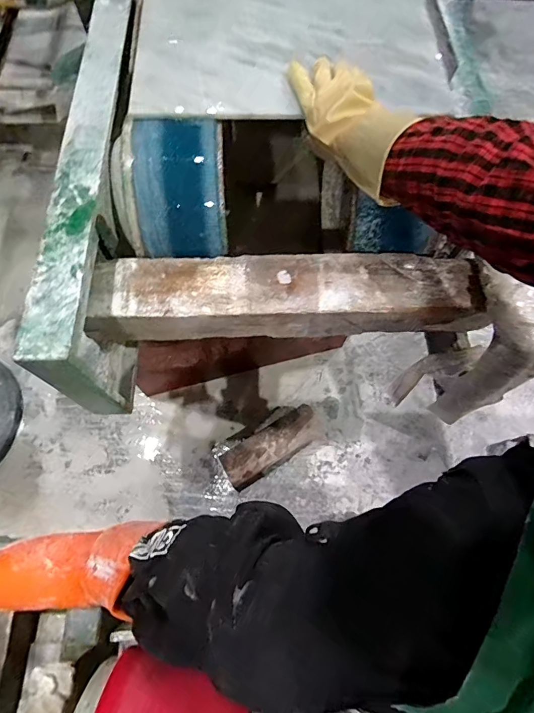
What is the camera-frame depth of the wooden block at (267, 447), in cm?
108.4
